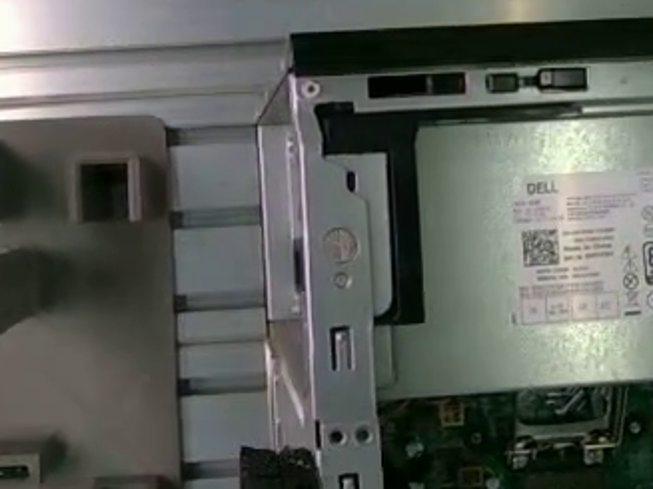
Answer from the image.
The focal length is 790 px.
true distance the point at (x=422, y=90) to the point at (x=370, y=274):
5.1 centimetres
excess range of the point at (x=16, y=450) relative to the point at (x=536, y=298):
11.3 centimetres
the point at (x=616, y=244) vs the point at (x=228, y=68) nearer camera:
the point at (x=616, y=244)
